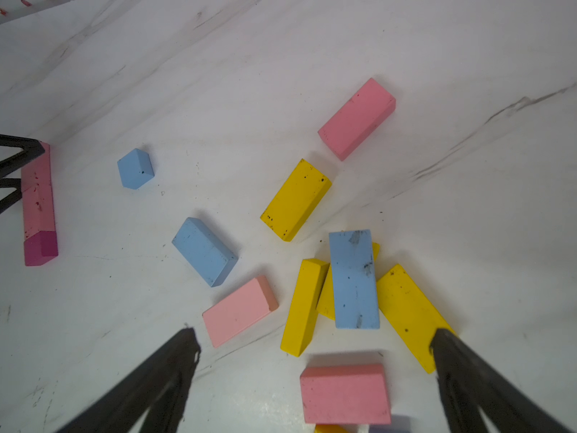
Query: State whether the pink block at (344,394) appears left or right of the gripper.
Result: Looks like right.
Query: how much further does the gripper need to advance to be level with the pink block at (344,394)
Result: 35mm ahead.
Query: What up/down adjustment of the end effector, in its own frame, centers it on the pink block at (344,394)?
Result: It's 96mm down.
